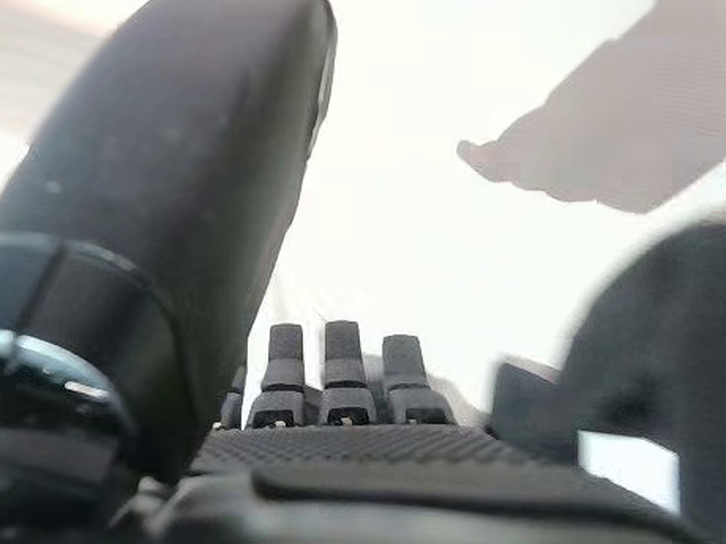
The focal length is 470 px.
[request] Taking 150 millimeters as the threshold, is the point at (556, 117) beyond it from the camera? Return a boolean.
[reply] true
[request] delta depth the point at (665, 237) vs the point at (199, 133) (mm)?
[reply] around 190 millimeters
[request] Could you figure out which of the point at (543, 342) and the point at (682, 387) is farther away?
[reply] the point at (543, 342)
